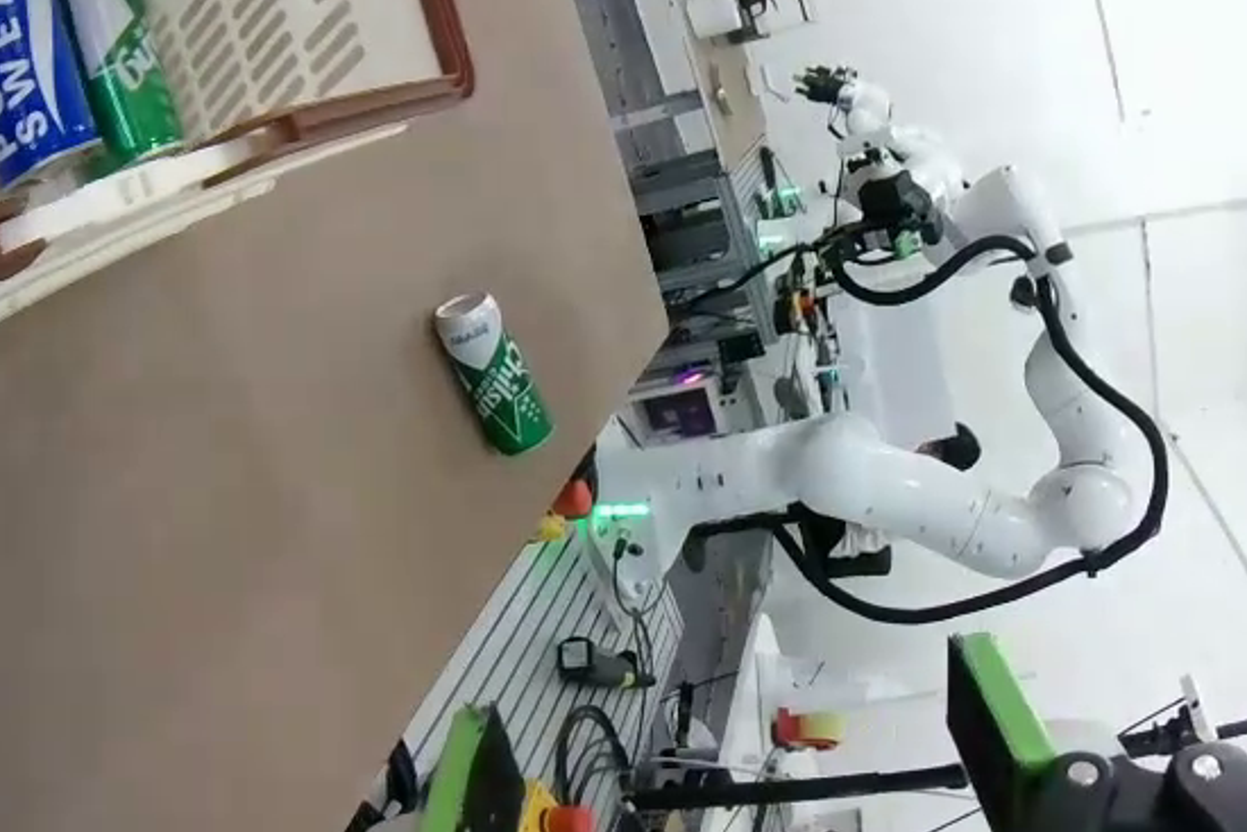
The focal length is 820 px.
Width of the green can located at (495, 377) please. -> Around 5.6 cm.
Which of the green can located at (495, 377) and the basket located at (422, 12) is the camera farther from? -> The green can.
